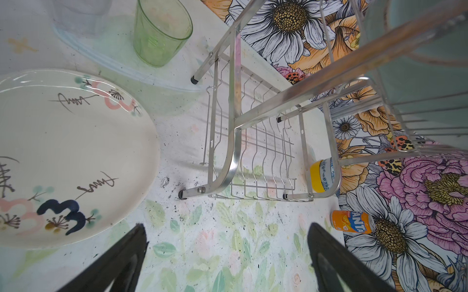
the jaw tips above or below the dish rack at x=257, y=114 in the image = Below
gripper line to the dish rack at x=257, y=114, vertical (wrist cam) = Up 0.034 meters
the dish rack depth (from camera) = 0.169 meters
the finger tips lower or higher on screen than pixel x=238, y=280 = Higher
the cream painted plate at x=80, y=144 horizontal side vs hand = Left
